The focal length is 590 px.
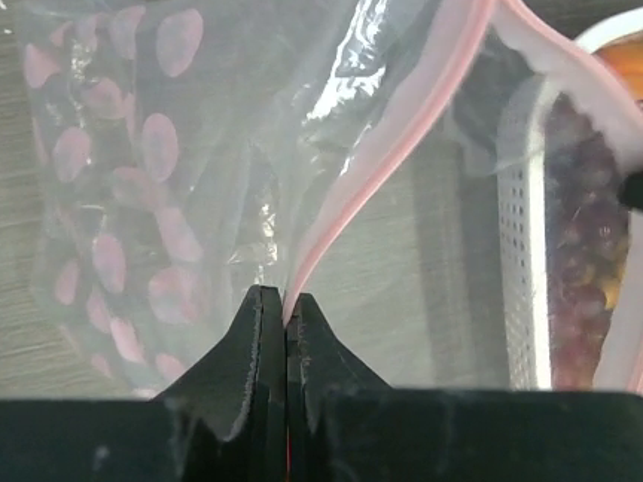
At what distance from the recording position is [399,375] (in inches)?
17.29

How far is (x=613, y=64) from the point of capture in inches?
14.15

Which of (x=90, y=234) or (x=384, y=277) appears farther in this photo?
(x=384, y=277)

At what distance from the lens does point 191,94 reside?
1.198ft

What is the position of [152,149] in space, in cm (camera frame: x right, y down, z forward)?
(-10.7, -5.8, 36.4)

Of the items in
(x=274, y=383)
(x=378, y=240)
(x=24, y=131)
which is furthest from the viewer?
(x=378, y=240)

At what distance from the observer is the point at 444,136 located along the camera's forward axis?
16.03 inches

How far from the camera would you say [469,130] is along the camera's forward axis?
0.41 m

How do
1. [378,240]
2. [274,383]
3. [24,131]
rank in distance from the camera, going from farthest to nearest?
[378,240] > [24,131] > [274,383]

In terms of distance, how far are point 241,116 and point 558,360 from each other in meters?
0.26

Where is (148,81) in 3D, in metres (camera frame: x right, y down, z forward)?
(-0.109, -0.100, 0.358)

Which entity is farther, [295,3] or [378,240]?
[378,240]

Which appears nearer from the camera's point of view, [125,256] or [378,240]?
[125,256]

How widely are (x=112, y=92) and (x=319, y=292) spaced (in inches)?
7.49

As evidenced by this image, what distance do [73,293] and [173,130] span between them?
125 mm

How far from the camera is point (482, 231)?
0.43 meters

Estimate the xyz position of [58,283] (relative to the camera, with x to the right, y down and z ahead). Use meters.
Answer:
(-0.170, 0.027, 0.371)

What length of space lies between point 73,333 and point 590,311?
1.090 ft

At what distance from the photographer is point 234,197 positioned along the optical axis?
1.236 ft

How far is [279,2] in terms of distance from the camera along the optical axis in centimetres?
36.7

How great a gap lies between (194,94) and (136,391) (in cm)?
20.3

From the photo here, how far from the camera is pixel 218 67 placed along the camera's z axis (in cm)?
36.7

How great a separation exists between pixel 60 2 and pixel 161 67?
69 mm
